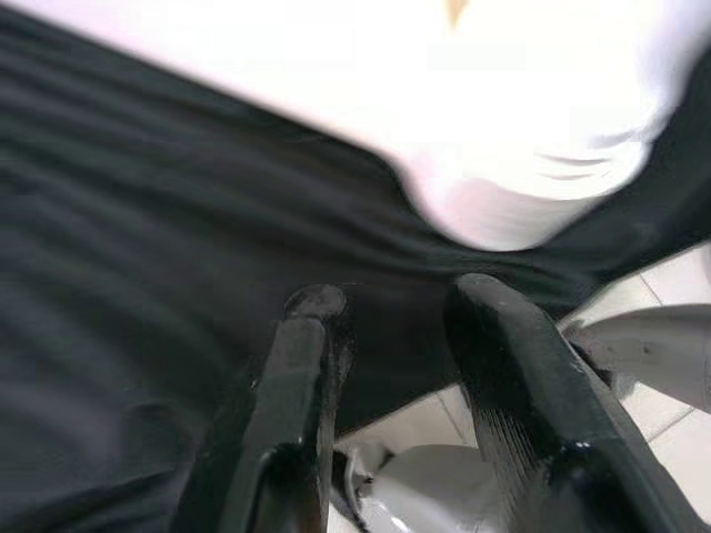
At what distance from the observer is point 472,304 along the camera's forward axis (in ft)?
0.27

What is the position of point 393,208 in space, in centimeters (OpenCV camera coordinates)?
(1.0, -1.7, 13.4)

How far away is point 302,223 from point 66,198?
6.8cm

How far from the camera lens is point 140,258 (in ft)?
0.42

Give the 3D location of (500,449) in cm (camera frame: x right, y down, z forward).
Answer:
(2.2, 2.8, 6.9)

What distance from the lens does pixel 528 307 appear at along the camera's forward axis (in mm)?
76

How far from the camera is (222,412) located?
0.206 ft

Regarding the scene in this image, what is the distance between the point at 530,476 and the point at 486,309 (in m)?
0.03

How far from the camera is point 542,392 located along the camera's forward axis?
0.198 feet

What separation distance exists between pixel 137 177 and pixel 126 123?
0.054 ft

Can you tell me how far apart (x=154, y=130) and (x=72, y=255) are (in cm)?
4.3

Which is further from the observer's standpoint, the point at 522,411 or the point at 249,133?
the point at 249,133

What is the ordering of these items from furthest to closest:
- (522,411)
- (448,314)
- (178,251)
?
(178,251) > (448,314) > (522,411)

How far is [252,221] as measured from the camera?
0.440ft

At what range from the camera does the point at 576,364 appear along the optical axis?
64mm

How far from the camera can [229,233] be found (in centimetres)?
13.3

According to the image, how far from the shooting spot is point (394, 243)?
0.14 meters

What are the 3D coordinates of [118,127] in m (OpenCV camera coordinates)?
(-0.071, -0.041, 0.133)

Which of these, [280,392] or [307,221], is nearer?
[280,392]

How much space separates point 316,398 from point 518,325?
0.108 feet

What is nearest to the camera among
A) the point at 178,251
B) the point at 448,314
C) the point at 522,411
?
the point at 522,411

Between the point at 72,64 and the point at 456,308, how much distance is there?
0.418 ft

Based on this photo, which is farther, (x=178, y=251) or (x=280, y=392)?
(x=178, y=251)
